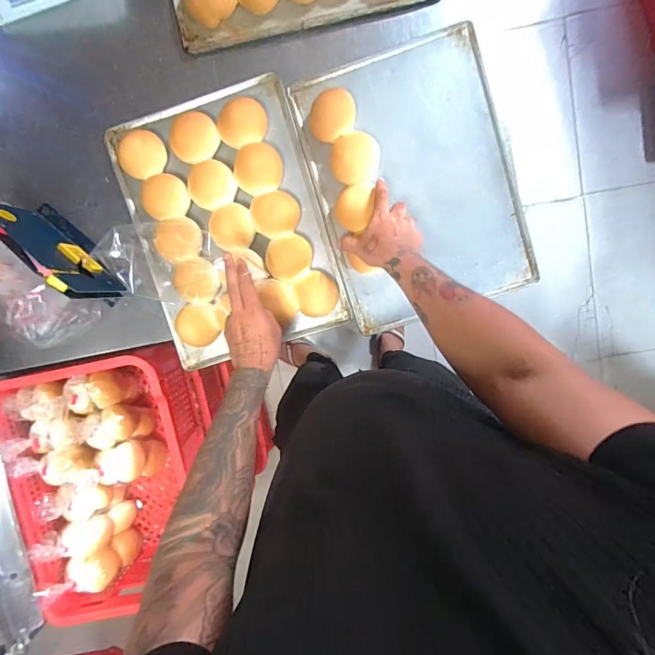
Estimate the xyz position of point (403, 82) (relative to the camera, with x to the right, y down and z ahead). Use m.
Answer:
(0.130, -0.417, 0.647)

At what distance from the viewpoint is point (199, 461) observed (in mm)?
454

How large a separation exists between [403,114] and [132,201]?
19.82 inches

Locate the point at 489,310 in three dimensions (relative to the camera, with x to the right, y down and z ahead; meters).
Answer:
(0.177, -0.018, 0.413)

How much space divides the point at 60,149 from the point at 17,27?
0.19 meters

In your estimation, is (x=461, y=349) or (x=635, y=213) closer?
(x=461, y=349)

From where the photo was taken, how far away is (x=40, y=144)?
0.69m

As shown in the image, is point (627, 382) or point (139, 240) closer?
point (139, 240)

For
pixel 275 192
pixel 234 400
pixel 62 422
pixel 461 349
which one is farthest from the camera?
pixel 62 422

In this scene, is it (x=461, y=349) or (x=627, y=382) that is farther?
(x=627, y=382)

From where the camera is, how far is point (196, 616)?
30.7 centimetres

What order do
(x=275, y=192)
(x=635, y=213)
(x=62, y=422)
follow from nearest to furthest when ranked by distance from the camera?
(x=275, y=192) → (x=62, y=422) → (x=635, y=213)

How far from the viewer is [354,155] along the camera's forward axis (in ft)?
2.05

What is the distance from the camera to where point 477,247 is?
2.205 ft

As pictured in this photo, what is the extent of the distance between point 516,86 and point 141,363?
1.64 m

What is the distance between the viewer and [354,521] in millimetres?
282

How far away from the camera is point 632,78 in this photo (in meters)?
1.31

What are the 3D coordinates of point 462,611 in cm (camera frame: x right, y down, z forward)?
(6.8, 14.2, 19.0)

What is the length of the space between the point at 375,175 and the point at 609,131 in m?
1.29

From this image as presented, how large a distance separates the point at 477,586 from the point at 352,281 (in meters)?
0.54

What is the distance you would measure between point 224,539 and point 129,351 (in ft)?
1.55

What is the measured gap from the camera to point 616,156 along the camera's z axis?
140.2cm

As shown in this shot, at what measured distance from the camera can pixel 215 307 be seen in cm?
68.5
